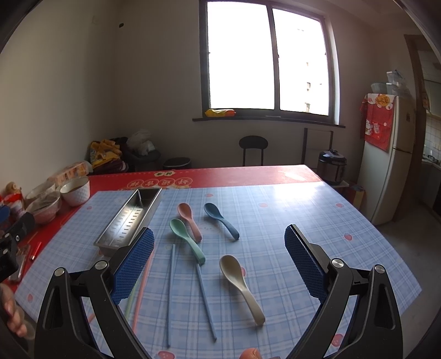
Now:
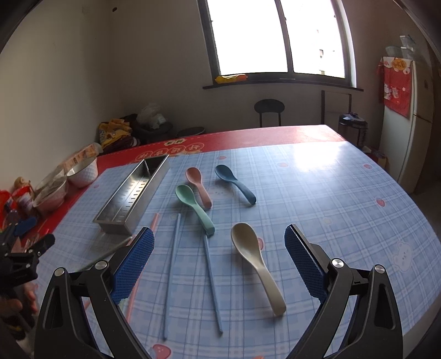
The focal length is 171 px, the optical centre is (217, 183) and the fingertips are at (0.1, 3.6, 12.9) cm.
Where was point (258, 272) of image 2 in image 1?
[242, 293]
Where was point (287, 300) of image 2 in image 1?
[266, 314]
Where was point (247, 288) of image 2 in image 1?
[233, 305]
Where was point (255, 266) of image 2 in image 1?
[239, 288]
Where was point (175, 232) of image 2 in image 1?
[171, 260]
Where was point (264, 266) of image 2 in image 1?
[247, 288]
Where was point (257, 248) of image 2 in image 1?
[240, 275]
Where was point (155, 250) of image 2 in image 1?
[154, 274]
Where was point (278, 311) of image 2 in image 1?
[259, 322]
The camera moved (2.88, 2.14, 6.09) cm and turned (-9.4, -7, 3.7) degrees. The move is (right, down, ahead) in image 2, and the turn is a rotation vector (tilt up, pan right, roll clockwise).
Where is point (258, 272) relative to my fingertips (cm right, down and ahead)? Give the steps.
In image 1: (242, 293)
Lens distortion: too large to triangulate
Estimated depth ≈ 18.4 cm
Right of the camera ≈ 5.0 cm
Down from the camera ≈ 10.8 cm
Offset = (right, down, depth) − fingertips = (5.0, 10.8, 18.4) − (0.1, 3.6, 12.9) = (4.9, 7.2, 5.5) cm
If I closed now, would that point be between the fingertips? no
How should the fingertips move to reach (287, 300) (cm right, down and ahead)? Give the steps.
In image 1: (266, 314)
Lens distortion: too large to triangulate
Estimated depth ≈ 15.9 cm
Right of the camera ≈ 8.6 cm
Down from the camera ≈ 14.2 cm
Offset = (right, down, depth) − fingertips = (8.6, 14.2, 15.9) − (0.1, 3.6, 12.9) = (8.5, 10.6, 3.0) cm
If I closed now, would that point be between the fingertips? no
